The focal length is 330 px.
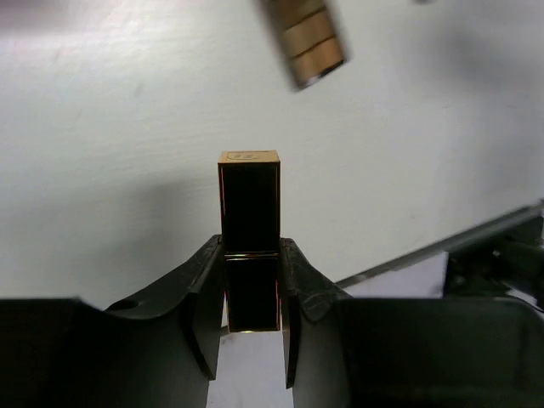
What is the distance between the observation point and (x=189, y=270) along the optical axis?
10.1cm

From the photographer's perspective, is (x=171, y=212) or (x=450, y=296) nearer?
(x=171, y=212)

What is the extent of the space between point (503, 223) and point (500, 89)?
0.180 meters

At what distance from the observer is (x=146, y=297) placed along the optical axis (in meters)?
0.080

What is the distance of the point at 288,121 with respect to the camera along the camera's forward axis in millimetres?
278

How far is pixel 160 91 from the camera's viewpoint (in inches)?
9.06

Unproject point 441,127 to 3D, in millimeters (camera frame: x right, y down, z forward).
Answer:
(191, -87, 359)

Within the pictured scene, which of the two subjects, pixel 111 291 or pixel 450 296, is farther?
pixel 450 296

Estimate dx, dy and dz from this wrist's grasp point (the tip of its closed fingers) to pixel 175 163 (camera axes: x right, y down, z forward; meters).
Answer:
(-0.061, -0.049, 0.098)

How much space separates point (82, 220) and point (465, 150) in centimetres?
39.9

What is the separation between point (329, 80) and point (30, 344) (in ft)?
0.957

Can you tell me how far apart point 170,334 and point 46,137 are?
202mm

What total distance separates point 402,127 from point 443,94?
6.3cm

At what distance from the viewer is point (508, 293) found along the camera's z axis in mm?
438

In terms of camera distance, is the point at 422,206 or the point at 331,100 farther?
the point at 422,206

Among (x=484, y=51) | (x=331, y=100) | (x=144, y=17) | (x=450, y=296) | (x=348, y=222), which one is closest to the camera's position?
(x=144, y=17)

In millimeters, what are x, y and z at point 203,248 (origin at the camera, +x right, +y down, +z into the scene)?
(-23, 16, 126)

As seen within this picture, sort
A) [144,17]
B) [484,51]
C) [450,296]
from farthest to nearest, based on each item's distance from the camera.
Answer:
[450,296], [484,51], [144,17]

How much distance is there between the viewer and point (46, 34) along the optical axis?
7.69 inches

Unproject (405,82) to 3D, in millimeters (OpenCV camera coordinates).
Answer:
(136, -122, 322)

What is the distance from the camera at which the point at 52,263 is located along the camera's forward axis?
0.228 m

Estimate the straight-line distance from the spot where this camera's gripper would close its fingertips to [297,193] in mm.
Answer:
157

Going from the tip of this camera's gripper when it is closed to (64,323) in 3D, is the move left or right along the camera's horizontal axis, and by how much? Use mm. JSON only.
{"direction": "left", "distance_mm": 16}

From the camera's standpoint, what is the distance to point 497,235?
0.440 metres

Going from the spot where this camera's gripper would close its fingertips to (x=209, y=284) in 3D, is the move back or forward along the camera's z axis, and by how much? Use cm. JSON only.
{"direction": "back", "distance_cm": 5.0}

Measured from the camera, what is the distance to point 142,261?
25.5 centimetres

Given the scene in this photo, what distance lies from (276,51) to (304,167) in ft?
0.321
